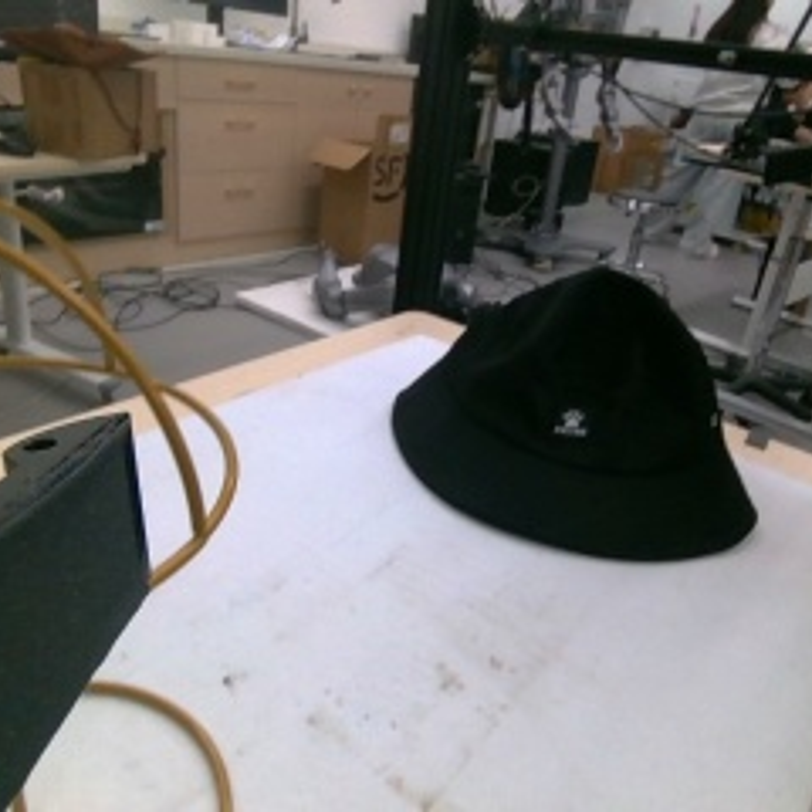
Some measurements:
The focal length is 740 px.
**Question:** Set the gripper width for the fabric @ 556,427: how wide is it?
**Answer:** 22.7 centimetres.

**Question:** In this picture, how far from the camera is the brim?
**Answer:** 54.4 centimetres.

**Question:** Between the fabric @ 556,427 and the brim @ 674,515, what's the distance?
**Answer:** 10.9 centimetres.

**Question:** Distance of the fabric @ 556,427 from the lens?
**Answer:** 57.4 centimetres.

